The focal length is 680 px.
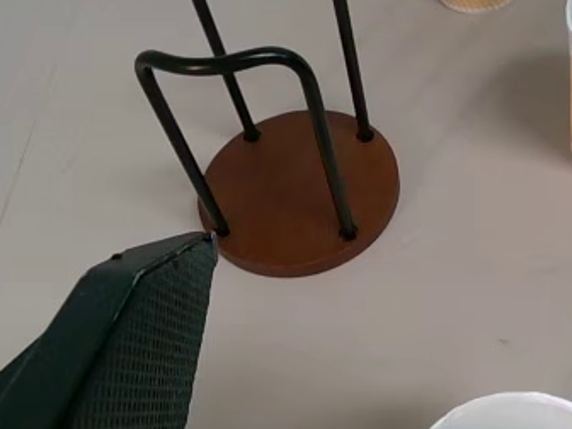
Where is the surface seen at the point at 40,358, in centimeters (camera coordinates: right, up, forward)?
(-2.4, -1.4, 6.8)

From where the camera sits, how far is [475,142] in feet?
1.14

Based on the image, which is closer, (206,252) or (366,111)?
(206,252)

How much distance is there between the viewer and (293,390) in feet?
0.96

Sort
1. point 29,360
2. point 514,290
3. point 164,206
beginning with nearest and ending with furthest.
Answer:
point 29,360 < point 514,290 < point 164,206

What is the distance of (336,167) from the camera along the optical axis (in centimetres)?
27.8

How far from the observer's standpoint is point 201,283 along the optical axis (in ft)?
0.33

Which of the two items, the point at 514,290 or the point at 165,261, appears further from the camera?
the point at 514,290

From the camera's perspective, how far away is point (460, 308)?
11.61 inches

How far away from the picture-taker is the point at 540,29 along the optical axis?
38.5 centimetres

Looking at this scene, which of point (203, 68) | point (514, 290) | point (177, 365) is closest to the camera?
point (177, 365)

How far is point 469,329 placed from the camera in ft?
0.95

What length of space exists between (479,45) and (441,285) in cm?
16.5

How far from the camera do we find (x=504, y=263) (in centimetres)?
30.3

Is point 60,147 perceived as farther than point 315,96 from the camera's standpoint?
Yes

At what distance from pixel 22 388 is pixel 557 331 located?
0.846 ft

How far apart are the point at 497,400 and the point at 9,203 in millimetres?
313

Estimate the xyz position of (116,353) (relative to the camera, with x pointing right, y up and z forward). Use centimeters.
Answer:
(-1.7, -1.4, 7.0)

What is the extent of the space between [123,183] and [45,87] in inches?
4.59

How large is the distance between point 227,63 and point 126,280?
0.16m

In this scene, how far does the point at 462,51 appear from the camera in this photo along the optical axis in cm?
38.9

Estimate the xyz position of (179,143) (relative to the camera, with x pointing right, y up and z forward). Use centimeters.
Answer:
(-4.3, 2.9, 28.1)

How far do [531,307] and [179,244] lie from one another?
23.3 cm
